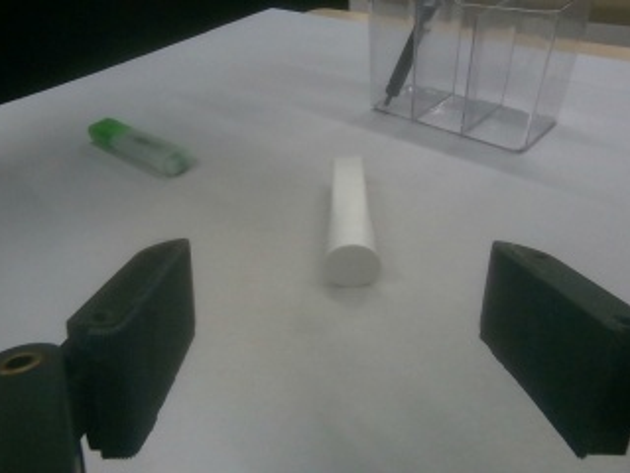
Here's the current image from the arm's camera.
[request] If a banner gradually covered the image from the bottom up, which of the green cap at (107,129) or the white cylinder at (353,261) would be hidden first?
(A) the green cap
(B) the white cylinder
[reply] (B) the white cylinder
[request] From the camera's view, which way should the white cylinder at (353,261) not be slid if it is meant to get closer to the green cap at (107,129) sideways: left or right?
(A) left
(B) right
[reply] (B) right
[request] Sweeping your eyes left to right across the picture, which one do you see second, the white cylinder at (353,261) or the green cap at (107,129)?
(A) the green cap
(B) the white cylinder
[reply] (B) the white cylinder
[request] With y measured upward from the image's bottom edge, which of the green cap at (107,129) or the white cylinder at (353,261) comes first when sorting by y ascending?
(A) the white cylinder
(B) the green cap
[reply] (A) the white cylinder
